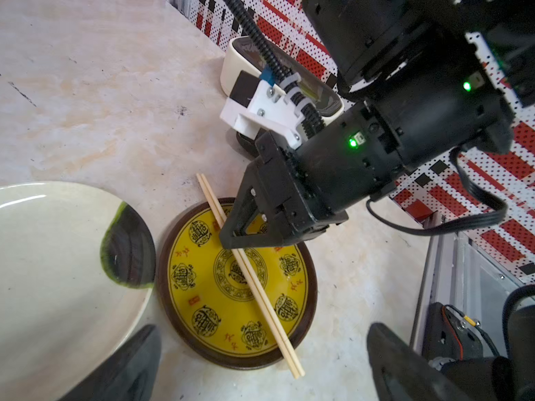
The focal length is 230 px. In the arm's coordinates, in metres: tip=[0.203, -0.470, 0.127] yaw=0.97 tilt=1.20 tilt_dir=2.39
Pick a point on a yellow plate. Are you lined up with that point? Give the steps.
Yellow plate: pixel (236, 360)
Where the gripper would land, going straight down: (207, 373)
Gap right in the image ~ 0.020 m
Gap up in the image ~ 0.008 m
Image right, in the arm's axes = (cos(yaw), sin(yaw)) = (cos(0.97), sin(0.97)) = (0.565, 0.825)
Image up, in the arm's axes = (-sin(yaw), cos(yaw)) = (-0.825, 0.565)
Move = gap right * image right + gap up * image up = 0.020 * (0.565, 0.825) + 0.008 * (-0.825, 0.565) = (0.005, 0.021) m
Goal = tip + move = (0.203, -0.470) + (0.005, 0.021) = (0.208, -0.449) m
Distance to move = sqrt(0.005**2 + 0.021**2) = 0.022 m
Lined up (within 0.02 m)? 0.022 >= 0.02, so no
